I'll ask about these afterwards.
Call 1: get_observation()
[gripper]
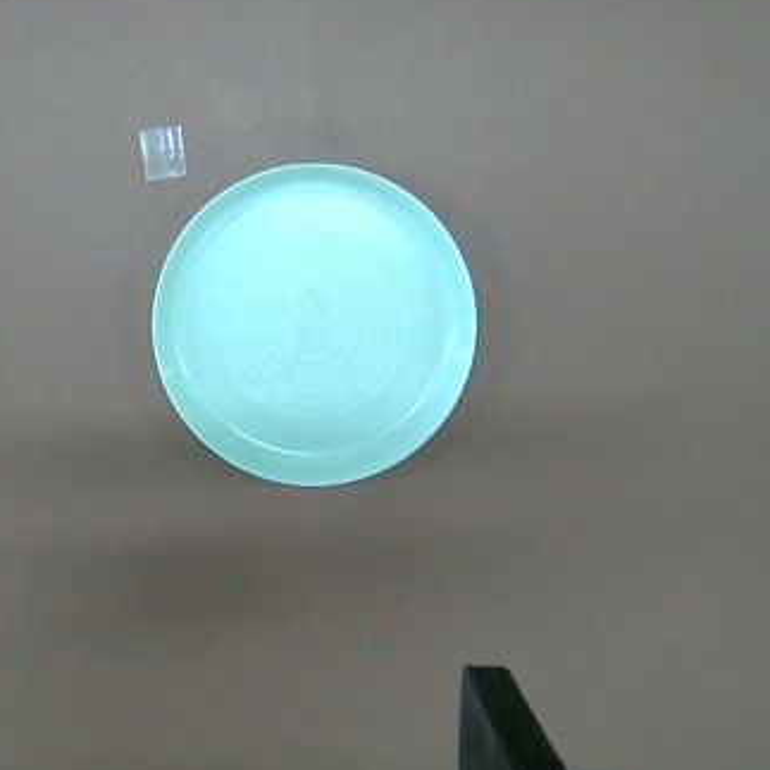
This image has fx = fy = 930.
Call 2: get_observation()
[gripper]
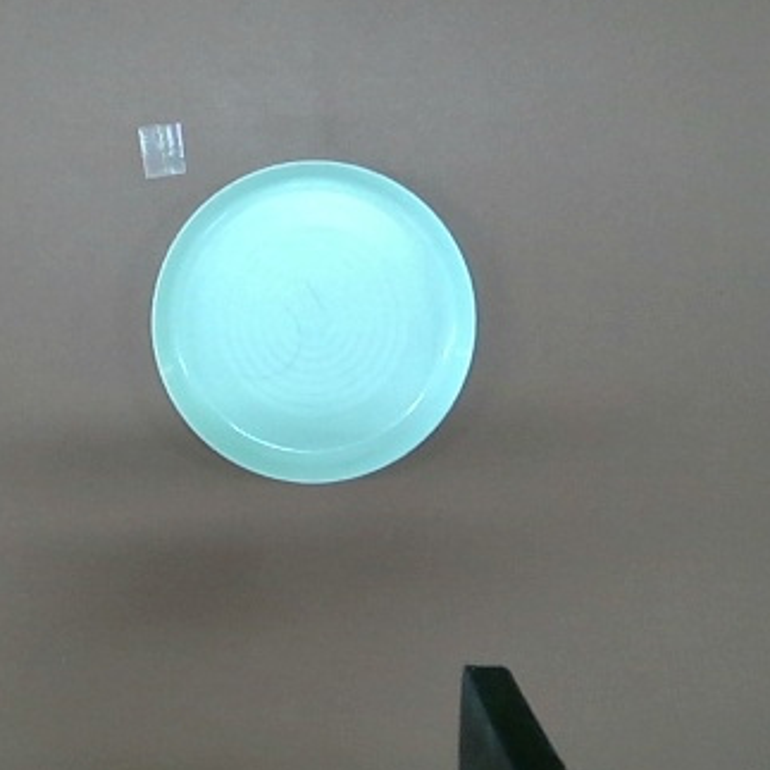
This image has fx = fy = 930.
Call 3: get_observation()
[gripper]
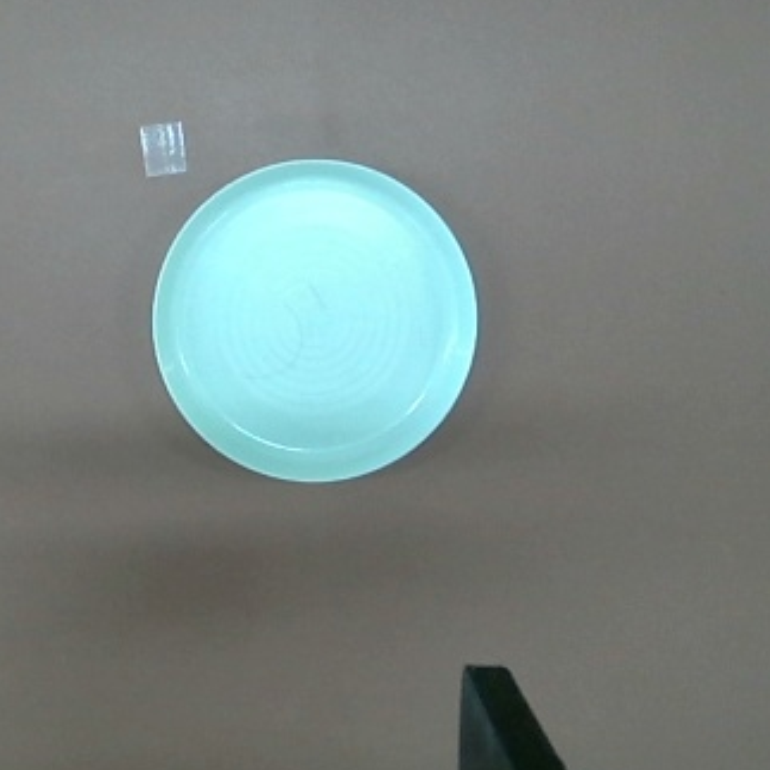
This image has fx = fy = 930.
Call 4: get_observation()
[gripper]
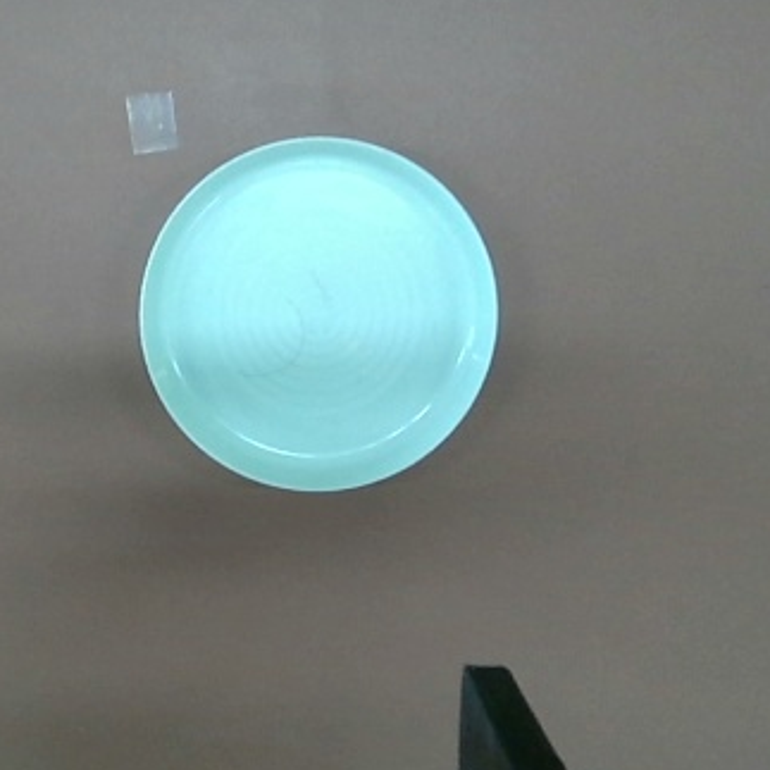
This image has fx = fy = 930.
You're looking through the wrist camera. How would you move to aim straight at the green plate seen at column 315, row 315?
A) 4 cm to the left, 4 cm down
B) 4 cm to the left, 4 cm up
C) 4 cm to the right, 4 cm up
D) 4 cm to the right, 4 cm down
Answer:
C) 4 cm to the right, 4 cm up
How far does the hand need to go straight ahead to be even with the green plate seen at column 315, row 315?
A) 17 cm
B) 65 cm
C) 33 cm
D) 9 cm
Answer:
C) 33 cm
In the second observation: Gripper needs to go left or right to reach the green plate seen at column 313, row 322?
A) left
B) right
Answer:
B) right
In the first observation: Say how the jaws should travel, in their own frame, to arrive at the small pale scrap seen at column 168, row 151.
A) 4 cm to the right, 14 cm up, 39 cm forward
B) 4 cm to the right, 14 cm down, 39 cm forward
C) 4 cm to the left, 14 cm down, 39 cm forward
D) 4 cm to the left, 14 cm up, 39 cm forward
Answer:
D) 4 cm to the left, 14 cm up, 39 cm forward
